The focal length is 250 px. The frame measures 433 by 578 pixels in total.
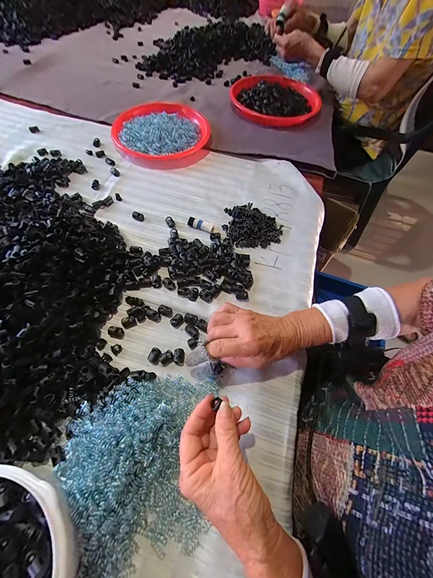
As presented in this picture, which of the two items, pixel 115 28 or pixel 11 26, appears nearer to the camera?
pixel 11 26

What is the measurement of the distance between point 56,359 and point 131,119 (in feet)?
1.872

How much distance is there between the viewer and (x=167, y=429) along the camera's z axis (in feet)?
0.973

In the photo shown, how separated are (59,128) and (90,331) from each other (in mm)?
550

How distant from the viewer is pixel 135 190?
0.512 meters

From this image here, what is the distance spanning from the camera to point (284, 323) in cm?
32.8

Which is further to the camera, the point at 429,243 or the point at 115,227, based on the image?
the point at 429,243

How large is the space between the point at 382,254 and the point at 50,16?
1.545 metres

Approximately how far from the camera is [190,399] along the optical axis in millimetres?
328

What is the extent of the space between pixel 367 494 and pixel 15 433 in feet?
1.235

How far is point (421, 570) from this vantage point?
16.9 centimetres

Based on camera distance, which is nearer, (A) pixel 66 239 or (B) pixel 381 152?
(A) pixel 66 239

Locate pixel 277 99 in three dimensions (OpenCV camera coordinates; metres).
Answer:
(0.148, -0.454, 0.597)

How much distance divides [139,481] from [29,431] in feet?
0.473

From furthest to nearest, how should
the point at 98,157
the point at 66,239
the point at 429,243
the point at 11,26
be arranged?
the point at 429,243 → the point at 11,26 → the point at 98,157 → the point at 66,239

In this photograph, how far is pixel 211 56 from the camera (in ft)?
2.420

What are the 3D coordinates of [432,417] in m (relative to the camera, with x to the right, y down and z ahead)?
(0.169, 0.101, 0.194)

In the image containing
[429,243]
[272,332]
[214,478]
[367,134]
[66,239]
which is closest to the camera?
[214,478]

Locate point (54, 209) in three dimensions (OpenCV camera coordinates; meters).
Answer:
(-0.278, -0.136, 0.427)

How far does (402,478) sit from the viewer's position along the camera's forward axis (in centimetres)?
21.5

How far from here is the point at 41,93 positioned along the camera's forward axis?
67.8cm

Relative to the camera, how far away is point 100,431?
285mm

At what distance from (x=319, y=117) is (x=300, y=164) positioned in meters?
0.154
